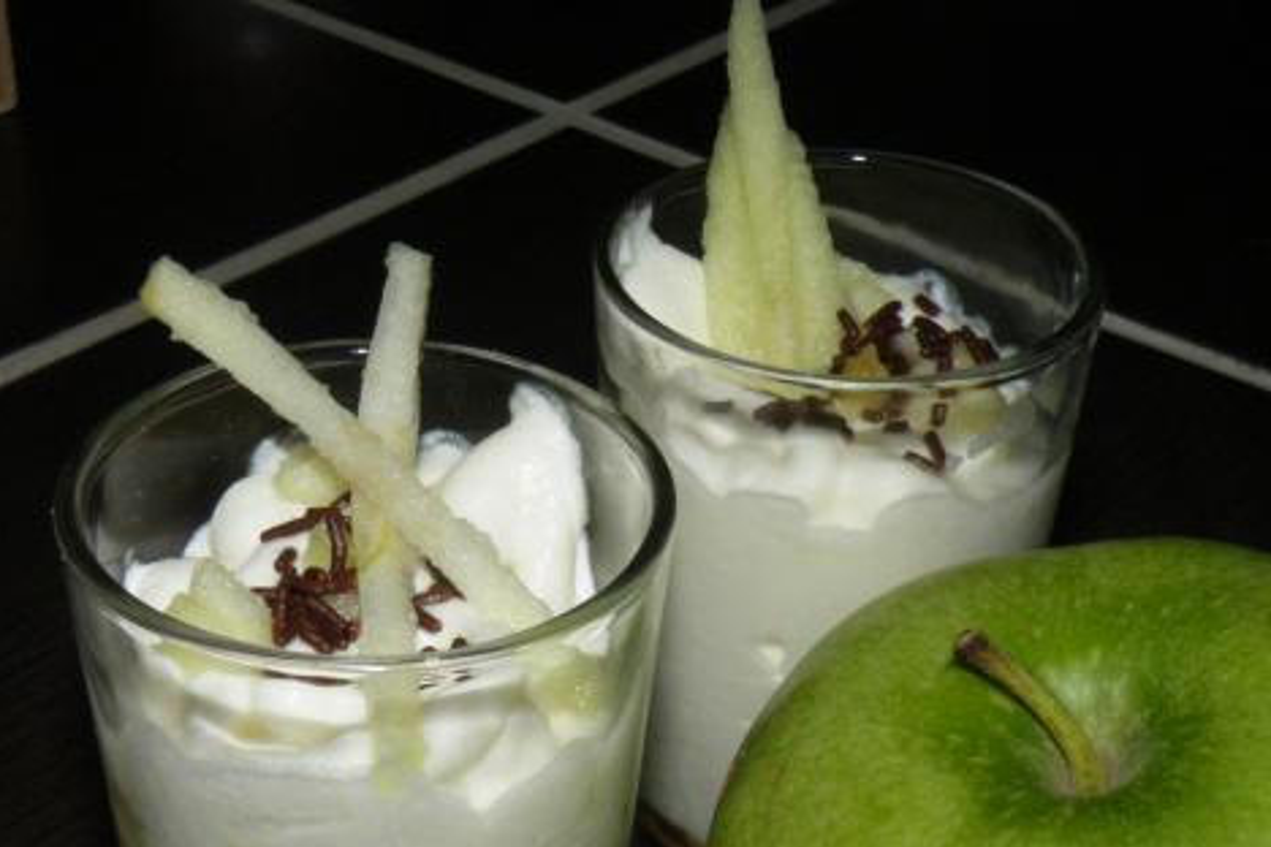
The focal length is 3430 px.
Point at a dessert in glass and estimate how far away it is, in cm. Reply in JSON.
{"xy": [367, 769], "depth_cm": 33.8}
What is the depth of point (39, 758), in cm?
43.5
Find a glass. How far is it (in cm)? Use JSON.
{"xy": [824, 468], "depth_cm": 39.7}
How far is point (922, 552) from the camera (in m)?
0.404
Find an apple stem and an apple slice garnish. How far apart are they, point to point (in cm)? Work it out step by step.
Apple stem: pixel (1038, 709), depth ≈ 35.6 cm
Apple slice garnish: pixel (373, 522), depth ≈ 35.5 cm
Offset across the image ≈ 7.2 cm
Depth offset = 35.6 − 35.5 = 0.1 cm
Straight-line distance = √(offset across the image² + depth offset²) = √(7.2² + 0.1²) = 7.2 cm
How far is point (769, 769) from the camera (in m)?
0.363
